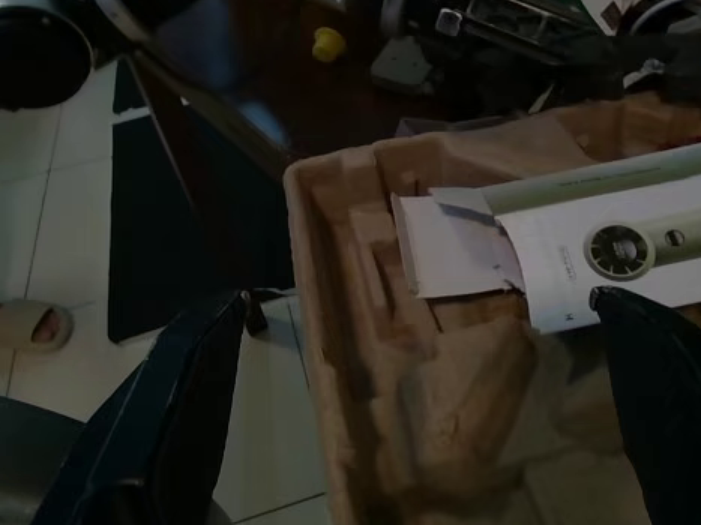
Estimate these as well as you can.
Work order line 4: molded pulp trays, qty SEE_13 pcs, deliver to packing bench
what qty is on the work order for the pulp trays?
SEE_13 pcs
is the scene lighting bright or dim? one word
Dim
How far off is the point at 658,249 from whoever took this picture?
0.220 m
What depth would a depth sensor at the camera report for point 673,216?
0.224 m
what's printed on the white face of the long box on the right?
It shows a picture of a device with a round dark dial on it.
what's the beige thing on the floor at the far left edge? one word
Slipper
